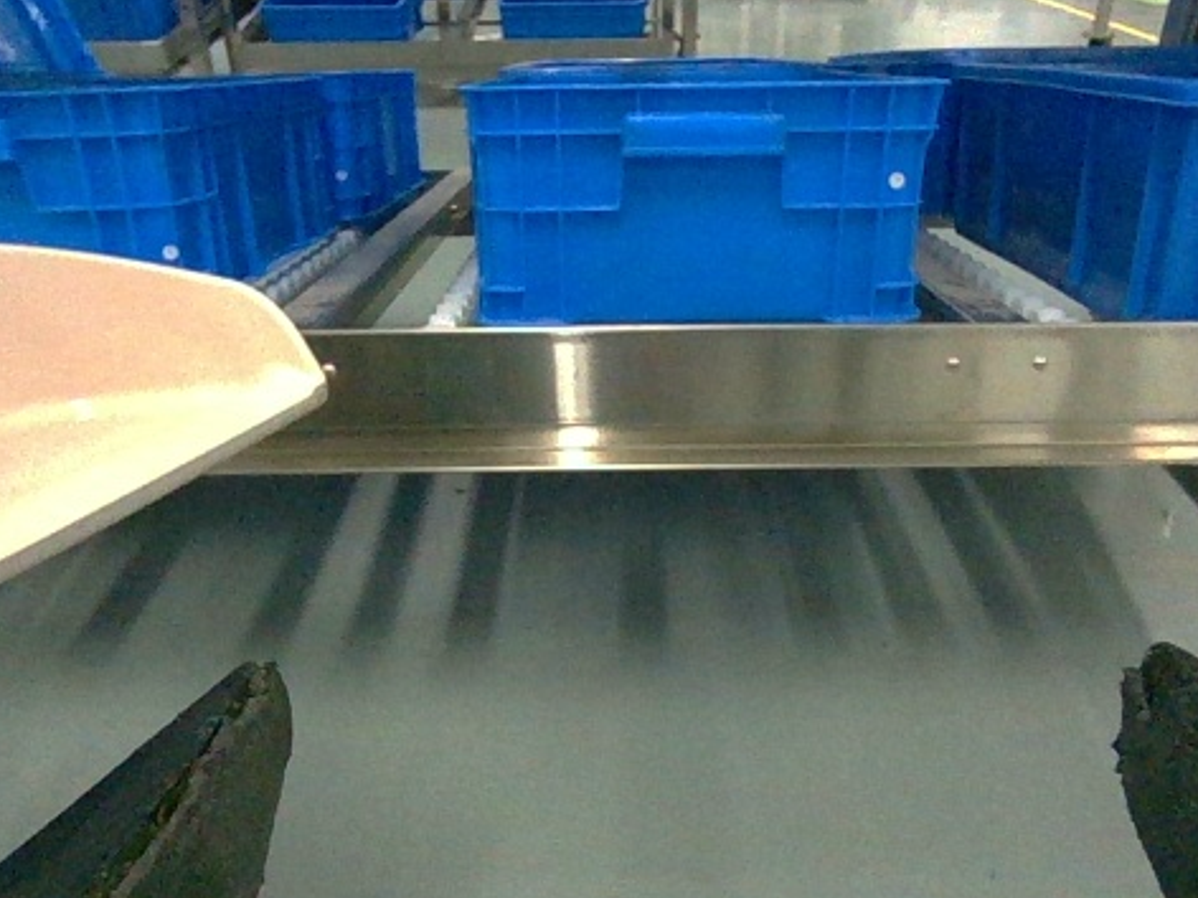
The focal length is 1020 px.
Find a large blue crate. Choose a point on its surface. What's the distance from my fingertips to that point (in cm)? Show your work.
Where the fingertips would meet: at (688, 728), depth ≈ 10.1 cm
Large blue crate: at (648, 188), depth ≈ 64.5 cm
Ahead = object depth - fingertip depth = 64.5 - 10.1 = 54.4 cm
Right of the fingertips ≈ 2.3 cm
Down from the fingertips ≈ -21.9 cm
Total distance = √(ahead² + right² + down²) = √(54.4² + 2.3² + (-21.9)²) = 58.7 cm
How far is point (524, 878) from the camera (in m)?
0.761
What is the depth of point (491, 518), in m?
1.189
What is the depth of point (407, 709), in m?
0.917
